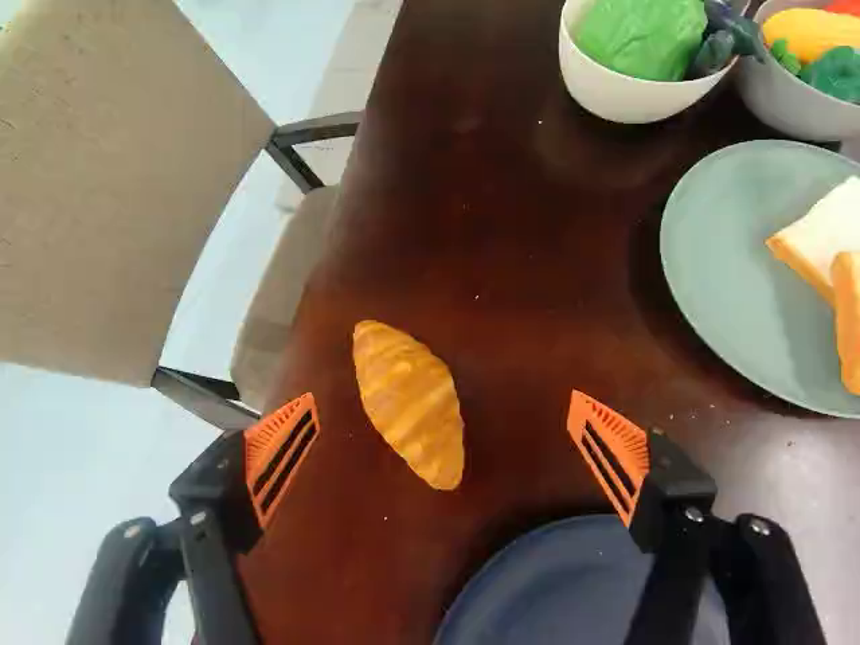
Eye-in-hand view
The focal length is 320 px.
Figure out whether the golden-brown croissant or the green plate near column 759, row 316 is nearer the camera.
the golden-brown croissant
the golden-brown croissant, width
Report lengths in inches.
2.5 inches
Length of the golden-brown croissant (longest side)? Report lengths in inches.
4.8 inches
